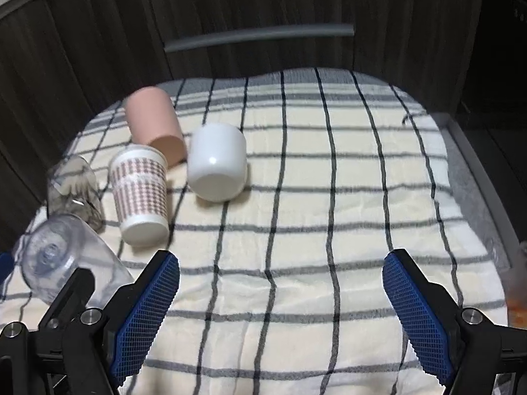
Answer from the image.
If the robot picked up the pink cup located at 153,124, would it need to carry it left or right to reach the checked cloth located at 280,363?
right
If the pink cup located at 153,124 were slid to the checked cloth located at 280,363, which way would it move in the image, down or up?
down
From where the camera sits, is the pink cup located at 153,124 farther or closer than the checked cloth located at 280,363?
farther
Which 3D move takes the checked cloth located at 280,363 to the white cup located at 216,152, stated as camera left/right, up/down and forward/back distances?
7 cm left, 18 cm up, 10 cm forward
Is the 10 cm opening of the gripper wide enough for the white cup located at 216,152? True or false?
true
